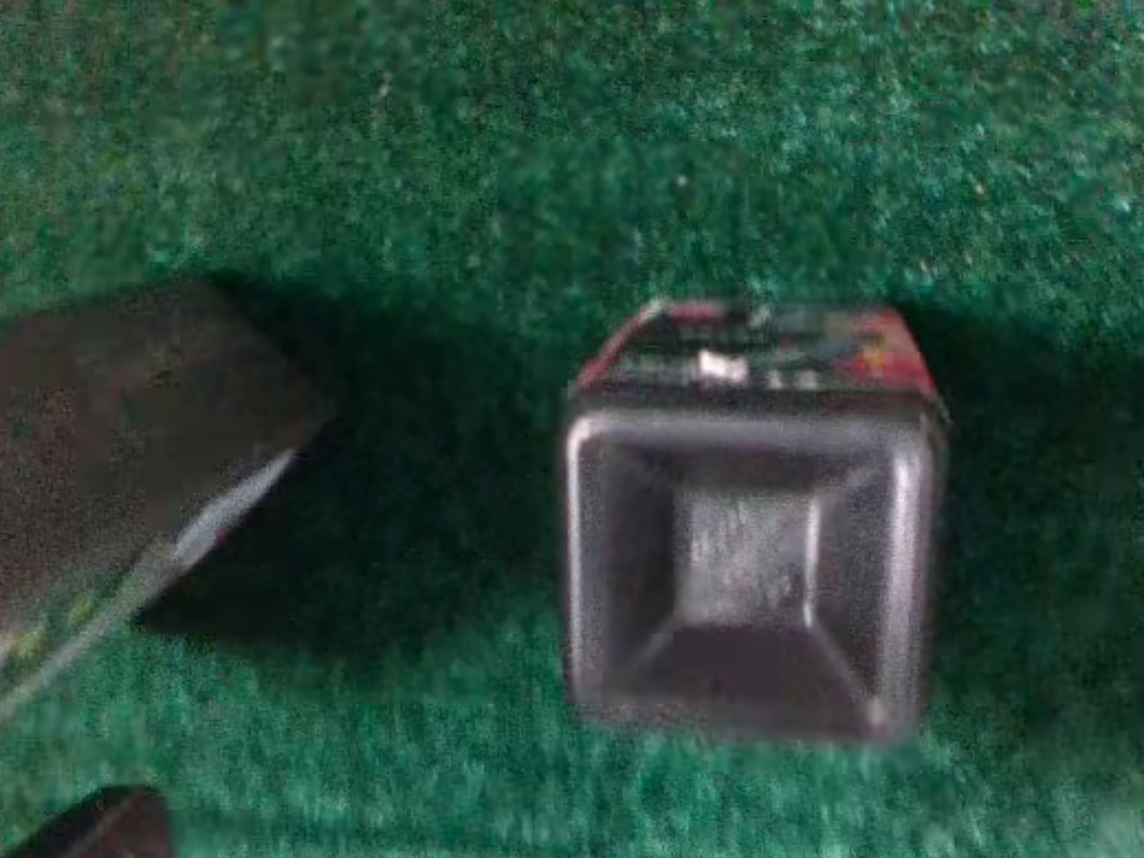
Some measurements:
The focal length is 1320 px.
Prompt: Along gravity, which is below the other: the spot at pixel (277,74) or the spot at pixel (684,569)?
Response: The spot at pixel (277,74).

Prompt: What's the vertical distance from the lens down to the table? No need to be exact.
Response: 8 inches.

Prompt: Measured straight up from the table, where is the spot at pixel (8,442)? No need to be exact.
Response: 3 inches.

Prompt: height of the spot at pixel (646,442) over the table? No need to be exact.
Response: 3 inches.

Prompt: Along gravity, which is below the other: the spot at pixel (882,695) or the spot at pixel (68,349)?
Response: The spot at pixel (68,349).

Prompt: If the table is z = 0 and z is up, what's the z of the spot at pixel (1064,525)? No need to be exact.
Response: 0 inches.

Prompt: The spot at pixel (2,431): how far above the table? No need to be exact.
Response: 3 inches.

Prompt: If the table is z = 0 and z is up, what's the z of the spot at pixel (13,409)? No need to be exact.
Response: 3 inches.

